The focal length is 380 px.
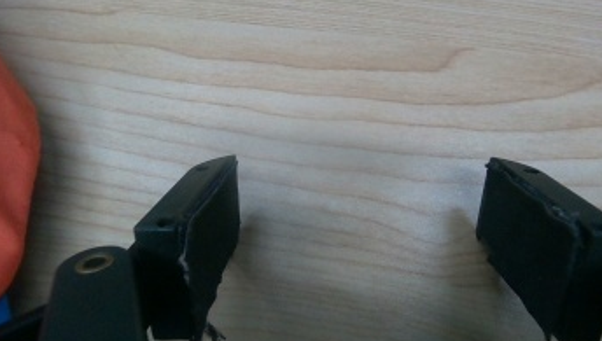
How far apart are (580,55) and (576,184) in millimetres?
56

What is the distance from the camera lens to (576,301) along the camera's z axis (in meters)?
0.064

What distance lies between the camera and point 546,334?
0.223 feet

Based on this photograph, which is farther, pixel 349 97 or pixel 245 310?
pixel 349 97

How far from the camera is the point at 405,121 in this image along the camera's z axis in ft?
0.407

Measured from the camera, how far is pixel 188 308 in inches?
2.68

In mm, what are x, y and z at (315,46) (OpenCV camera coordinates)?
(6, -46, 140)

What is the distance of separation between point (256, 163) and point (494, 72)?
0.090 meters

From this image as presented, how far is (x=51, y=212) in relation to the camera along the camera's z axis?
114mm

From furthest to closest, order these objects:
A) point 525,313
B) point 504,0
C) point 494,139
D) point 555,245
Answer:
point 504,0, point 494,139, point 525,313, point 555,245

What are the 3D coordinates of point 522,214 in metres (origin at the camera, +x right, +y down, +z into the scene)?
(0.045, 0.009, 0.075)

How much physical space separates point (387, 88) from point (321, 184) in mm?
44

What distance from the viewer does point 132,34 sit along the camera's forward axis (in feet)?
0.482

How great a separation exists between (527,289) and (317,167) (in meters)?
0.065

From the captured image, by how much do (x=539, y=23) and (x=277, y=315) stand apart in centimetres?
14.5

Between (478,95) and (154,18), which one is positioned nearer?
(478,95)

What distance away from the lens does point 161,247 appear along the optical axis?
0.214 ft

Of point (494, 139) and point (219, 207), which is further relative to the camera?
point (494, 139)

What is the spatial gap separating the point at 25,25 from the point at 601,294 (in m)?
0.198

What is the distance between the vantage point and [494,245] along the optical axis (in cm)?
9.3

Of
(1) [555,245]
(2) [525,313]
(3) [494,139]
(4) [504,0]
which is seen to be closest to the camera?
(1) [555,245]

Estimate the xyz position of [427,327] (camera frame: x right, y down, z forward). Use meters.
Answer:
(0.032, 0.040, 0.095)

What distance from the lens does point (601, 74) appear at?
0.131 m
